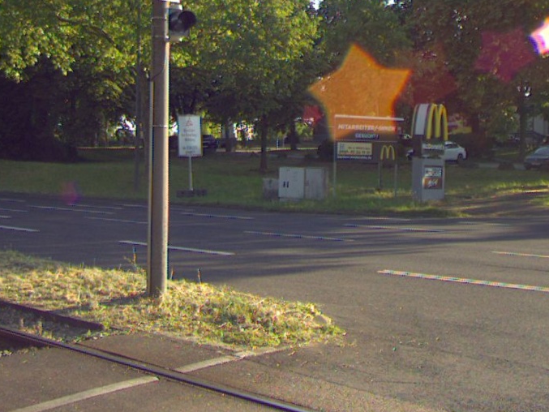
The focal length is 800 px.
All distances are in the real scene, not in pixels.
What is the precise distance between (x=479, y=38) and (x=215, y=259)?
83.9 ft

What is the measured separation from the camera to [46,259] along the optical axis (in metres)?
10.8

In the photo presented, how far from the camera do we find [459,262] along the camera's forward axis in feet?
42.5

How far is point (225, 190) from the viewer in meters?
31.3

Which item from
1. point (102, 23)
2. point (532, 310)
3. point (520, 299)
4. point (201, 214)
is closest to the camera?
point (532, 310)

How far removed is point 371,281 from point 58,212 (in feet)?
42.6

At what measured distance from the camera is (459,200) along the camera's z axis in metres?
28.2

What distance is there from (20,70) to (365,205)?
3087 cm

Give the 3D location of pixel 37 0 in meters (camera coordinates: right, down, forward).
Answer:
(-10.94, -9.11, 35.47)

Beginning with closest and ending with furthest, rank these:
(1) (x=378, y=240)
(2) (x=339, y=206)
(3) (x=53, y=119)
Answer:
(1) (x=378, y=240), (2) (x=339, y=206), (3) (x=53, y=119)

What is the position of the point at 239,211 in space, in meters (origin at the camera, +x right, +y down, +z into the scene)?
(-1.06, 0.15, 23.84)

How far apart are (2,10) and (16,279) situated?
2894 centimetres

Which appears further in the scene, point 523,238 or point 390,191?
point 390,191

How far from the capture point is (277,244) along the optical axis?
14903 mm

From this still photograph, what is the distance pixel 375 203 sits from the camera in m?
26.1

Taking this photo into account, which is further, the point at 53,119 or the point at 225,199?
the point at 53,119

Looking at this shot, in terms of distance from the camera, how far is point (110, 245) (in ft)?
45.9

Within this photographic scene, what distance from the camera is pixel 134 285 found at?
29.5 feet

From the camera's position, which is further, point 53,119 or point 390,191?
point 53,119

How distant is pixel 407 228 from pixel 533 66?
22809mm

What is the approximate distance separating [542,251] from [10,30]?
3331 cm

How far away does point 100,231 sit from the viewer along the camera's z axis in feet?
53.8

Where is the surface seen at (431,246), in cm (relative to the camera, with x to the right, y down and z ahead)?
(283, 69, 1509)
